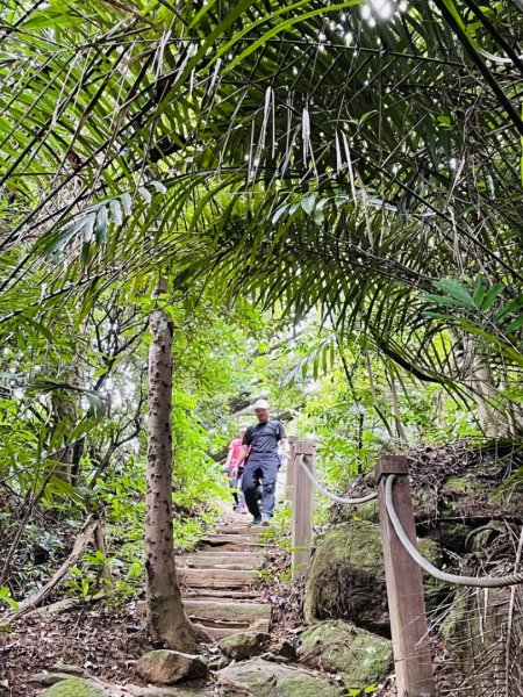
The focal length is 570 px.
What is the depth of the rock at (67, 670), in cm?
273.2
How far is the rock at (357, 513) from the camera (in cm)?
388.3
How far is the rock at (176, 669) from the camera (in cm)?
299.0
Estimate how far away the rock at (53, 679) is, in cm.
255.7
